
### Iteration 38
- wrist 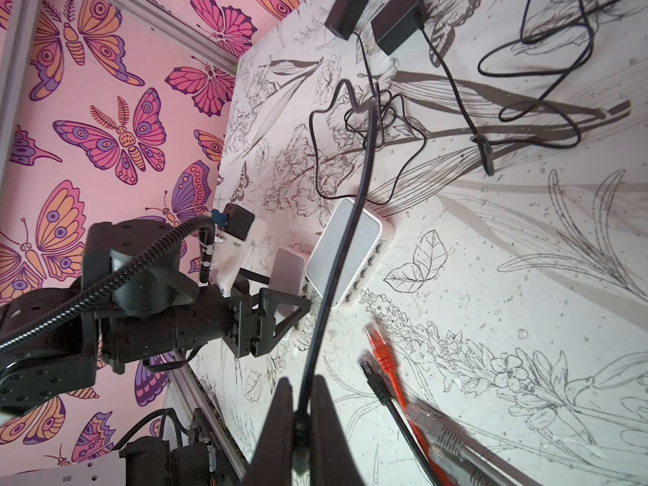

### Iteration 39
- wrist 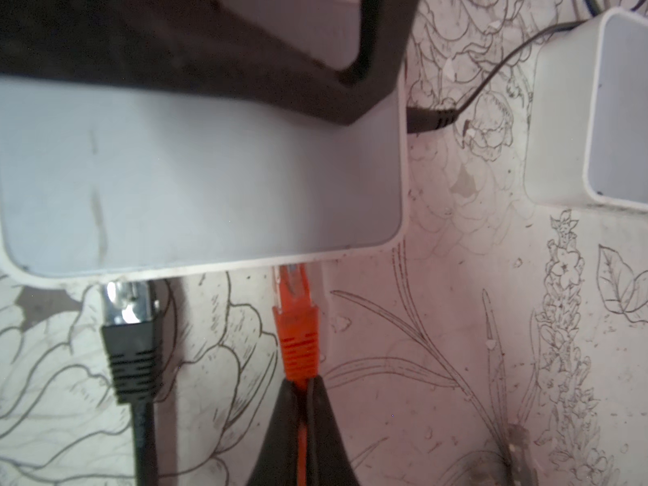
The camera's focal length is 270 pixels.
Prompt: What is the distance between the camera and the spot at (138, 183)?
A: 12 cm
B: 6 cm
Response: B: 6 cm

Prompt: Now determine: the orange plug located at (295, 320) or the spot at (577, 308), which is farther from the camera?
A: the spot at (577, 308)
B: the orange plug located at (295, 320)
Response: A: the spot at (577, 308)

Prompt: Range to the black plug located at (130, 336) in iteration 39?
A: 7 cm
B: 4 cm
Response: A: 7 cm

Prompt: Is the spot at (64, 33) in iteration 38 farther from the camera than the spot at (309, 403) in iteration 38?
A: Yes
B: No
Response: A: Yes

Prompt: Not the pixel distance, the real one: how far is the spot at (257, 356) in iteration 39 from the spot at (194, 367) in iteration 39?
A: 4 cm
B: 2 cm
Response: B: 2 cm

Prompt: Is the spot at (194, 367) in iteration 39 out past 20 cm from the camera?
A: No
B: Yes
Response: A: No

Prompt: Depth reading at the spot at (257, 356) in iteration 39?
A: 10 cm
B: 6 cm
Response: A: 10 cm

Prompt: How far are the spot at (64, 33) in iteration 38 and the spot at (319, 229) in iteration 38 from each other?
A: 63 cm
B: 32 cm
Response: A: 63 cm

